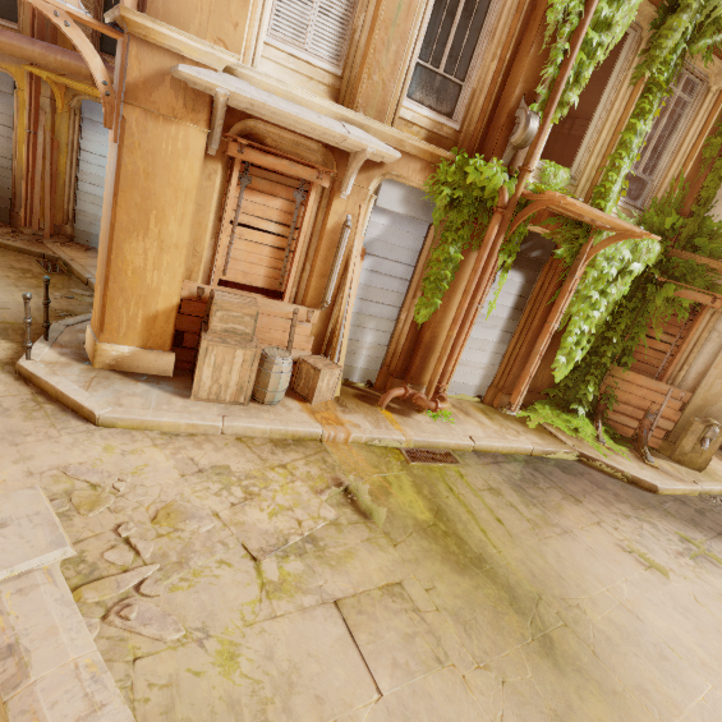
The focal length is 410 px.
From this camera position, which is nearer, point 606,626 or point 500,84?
point 606,626

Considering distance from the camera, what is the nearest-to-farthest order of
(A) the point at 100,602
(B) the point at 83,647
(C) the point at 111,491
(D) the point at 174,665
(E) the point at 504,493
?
1. (B) the point at 83,647
2. (D) the point at 174,665
3. (A) the point at 100,602
4. (C) the point at 111,491
5. (E) the point at 504,493

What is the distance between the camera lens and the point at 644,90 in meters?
7.66

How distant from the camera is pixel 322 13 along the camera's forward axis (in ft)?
19.3

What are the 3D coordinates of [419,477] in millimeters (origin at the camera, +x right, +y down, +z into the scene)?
(890, 1768, 6280)

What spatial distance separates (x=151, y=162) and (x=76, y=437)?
141 inches

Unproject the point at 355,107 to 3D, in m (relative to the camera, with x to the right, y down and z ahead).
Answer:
(-0.08, -3.84, 6.13)

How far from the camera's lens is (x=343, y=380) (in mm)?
8214

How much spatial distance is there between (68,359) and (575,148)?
1623 cm

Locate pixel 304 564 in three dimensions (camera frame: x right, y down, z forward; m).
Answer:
(-0.57, 2.04, 4.15)

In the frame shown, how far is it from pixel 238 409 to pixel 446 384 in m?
4.45

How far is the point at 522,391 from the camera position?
9.49m

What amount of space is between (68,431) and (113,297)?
1.98 m

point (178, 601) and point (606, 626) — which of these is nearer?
point (178, 601)

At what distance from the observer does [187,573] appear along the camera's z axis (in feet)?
12.0

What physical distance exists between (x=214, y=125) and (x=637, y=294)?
9475 mm

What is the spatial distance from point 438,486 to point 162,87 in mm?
6538

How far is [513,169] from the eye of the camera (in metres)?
6.96

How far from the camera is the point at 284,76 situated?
585 cm

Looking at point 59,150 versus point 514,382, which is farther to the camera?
point 59,150

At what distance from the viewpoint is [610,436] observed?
1020 cm

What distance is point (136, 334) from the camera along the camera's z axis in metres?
6.07

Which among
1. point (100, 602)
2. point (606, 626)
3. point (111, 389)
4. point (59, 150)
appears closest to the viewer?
point (100, 602)
